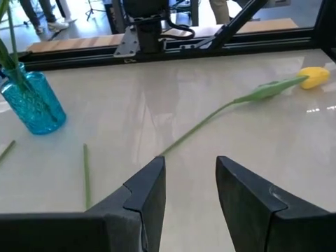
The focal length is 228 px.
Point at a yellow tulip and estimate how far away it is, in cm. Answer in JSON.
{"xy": [313, 77], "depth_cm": 35.6}
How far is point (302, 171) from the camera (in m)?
0.269
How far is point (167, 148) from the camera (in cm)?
31.6
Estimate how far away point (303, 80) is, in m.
0.344
